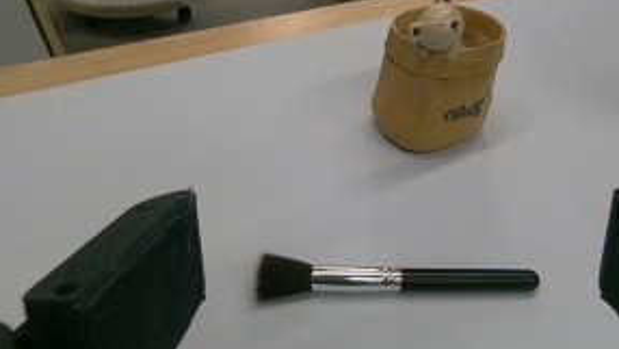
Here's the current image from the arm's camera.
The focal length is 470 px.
Let's figure out how wide the tan cup is. Use a full sentence.
=> Measured across, the tan cup comes to 7 cm.
Compare the depth of the tan cup and the short black makeup brush; which is closer to the camera? Use a full sentence.
=> Out of the tan cup and the short black makeup brush, closest to the camera is the short black makeup brush.
